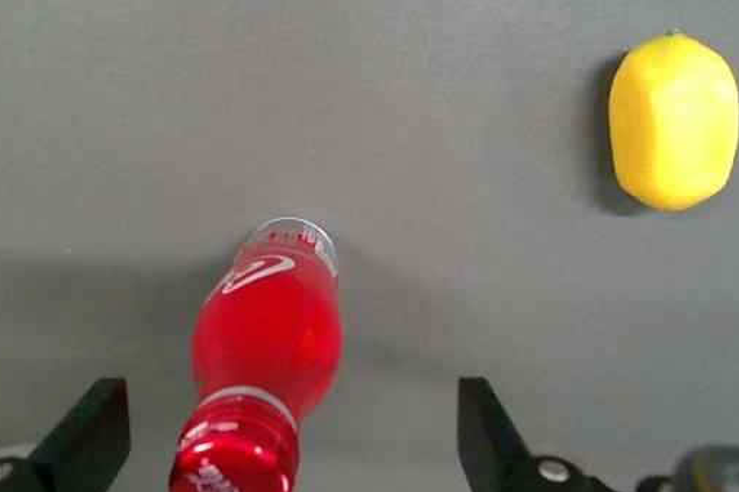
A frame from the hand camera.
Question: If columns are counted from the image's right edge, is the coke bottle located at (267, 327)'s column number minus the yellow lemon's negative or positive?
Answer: Positive.

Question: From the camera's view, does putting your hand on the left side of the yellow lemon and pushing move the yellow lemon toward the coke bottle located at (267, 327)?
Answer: No.

